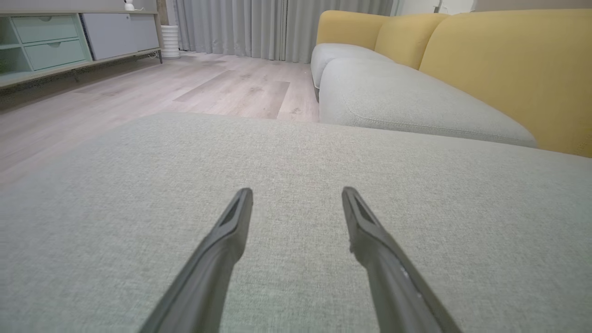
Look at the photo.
[request] Of the surface at x=305, y=141 and the surface at x=433, y=185, which lies nearer to the camera?
[reply] Looks like the surface at x=433, y=185.
[request] Does the surface at x=382, y=191 lie beyond 40 centimetres of the camera? (yes/no)
[reply] no
[request] Looking at this photo, what's the depth of the surface at x=469, y=60, in cm?
[reply] It's 97.2 centimetres away.
[request] What's the distance to the surface at x=49, y=266 from the camera position, in cm?
[reply] Roughly 14.7 centimetres.
[request] Depth ordering question: the surface at x=246, y=96 in front of the surface at x=432, y=31 relative to the camera? (yes/no)
[reply] no
[request] Next, the distance between the surface at x=246, y=96 and the surface at x=49, y=266. Answer in cm.
[reply] Close to 172.9 centimetres.
